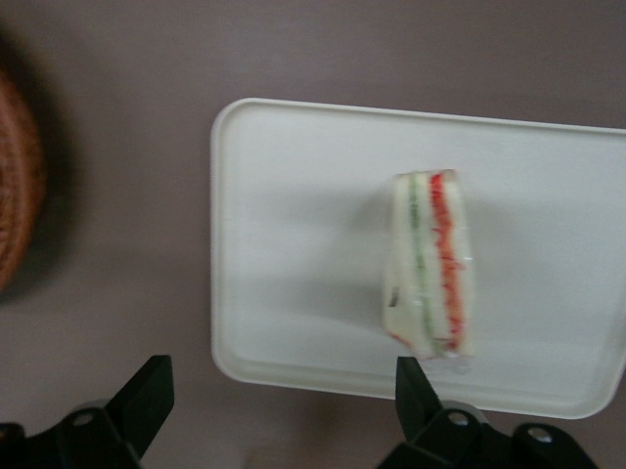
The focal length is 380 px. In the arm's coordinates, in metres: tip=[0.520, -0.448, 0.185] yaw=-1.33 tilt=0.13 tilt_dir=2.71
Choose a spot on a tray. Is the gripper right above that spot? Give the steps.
Tray: pixel (303, 171)
Where the gripper would land: (317, 244)
Gap right in the picture ≈ -0.011 m
Gap up in the picture ≈ 0.064 m
Picture right, in the arm's axes = (cos(yaw), sin(yaw)) = (cos(-1.33), sin(-1.33)) = (0.238, -0.971)
Picture up, in the arm's axes = (-sin(yaw), cos(yaw)) = (0.971, 0.238)
Move = gap right × picture right + gap up × picture up = -0.011 × (0.238, -0.971) + 0.064 × (0.971, 0.238) = (0.060, 0.026) m
New position = tip + move = (0.520, -0.448) + (0.060, 0.026) = (0.580, -0.422) m
Distance to move = √(0.060² + 0.026²) = 0.065 m
Lined up (within 0.02 m)? 0.065 ≥ 0.02, so no
